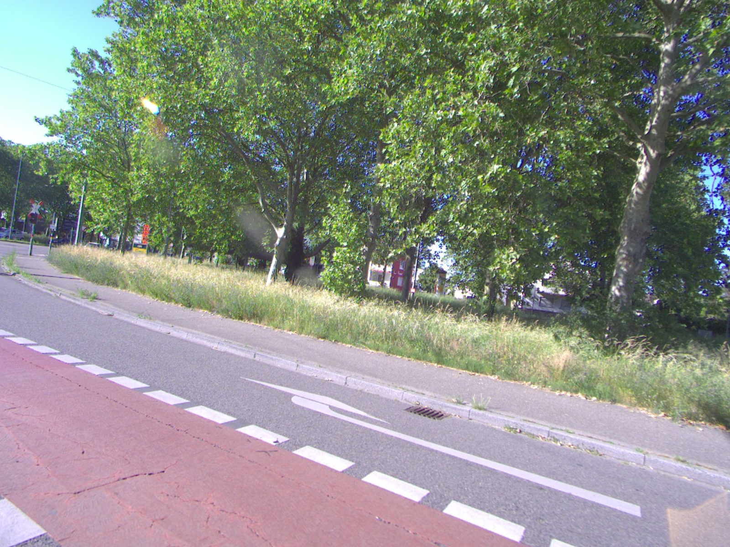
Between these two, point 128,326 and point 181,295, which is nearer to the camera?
point 128,326

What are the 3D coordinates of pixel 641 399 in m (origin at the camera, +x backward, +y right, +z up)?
(-7.21, 4.42, -1.95)

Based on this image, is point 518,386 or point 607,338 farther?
point 607,338

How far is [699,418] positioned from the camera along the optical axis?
22.1 feet

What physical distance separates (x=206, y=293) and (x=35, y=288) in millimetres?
6649

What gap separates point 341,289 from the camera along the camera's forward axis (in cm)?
1753

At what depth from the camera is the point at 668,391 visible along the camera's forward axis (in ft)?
23.8

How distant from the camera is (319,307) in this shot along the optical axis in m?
10.4

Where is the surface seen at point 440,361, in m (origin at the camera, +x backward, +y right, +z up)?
(-8.80, 1.48, -1.66)

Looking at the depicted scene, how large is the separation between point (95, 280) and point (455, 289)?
48.3 ft

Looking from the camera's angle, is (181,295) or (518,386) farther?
(181,295)

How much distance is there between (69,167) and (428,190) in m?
30.5

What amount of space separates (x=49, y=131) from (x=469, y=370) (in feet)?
106

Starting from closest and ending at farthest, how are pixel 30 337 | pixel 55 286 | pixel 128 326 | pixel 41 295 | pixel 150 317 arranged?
pixel 30 337 → pixel 128 326 → pixel 150 317 → pixel 41 295 → pixel 55 286

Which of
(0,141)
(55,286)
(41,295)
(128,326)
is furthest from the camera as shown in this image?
(0,141)

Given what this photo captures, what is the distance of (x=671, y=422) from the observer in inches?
257

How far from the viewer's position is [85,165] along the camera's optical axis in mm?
29057

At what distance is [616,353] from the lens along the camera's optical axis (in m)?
9.92

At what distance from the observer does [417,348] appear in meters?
9.24

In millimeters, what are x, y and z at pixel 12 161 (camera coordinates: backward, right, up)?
(-75946, -59726, 18199)

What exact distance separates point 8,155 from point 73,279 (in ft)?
248

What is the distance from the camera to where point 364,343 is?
9915mm

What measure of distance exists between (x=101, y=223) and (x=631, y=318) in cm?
3530
